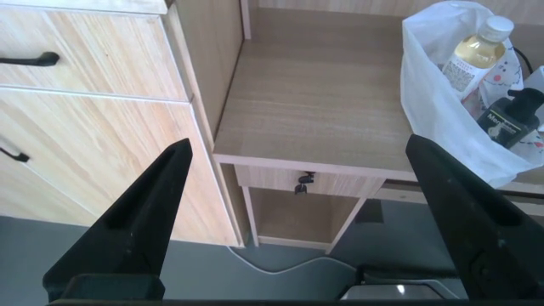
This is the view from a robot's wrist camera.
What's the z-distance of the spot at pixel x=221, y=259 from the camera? 103.9 centimeters.
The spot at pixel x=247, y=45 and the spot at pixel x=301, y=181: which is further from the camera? The spot at pixel x=247, y=45 is deeper.
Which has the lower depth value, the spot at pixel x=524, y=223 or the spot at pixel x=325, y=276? The spot at pixel x=524, y=223 is closer to the camera.
